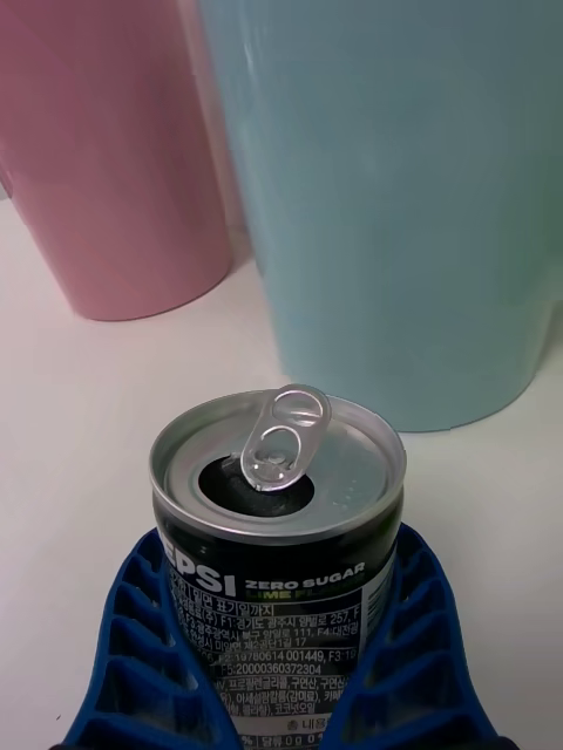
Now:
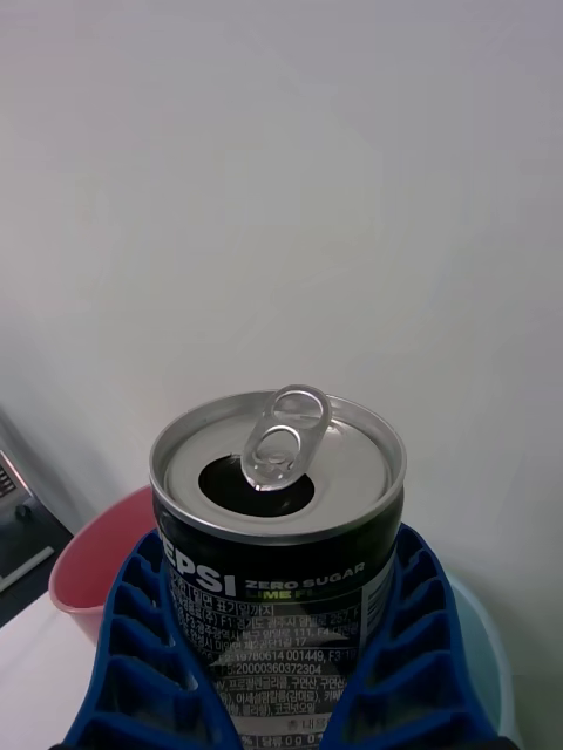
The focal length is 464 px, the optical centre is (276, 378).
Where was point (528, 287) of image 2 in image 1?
out of view
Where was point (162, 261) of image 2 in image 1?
out of view
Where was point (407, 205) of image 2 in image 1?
out of view
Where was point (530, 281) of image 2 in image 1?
out of view
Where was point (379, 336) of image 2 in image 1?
out of view
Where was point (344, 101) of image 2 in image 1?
out of view
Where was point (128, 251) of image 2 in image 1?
out of view
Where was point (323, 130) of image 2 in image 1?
out of view
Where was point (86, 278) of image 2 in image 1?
out of view
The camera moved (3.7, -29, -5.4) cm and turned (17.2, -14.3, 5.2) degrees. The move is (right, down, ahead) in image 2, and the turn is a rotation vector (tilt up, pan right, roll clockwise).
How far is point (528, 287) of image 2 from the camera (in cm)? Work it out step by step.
Same point in image 1: out of view, so can't triangulate
Estimated depth ≈ 17.0 cm
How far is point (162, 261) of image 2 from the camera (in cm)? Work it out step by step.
Same point in image 1: out of view, so can't triangulate
Estimated depth ≈ 33.7 cm
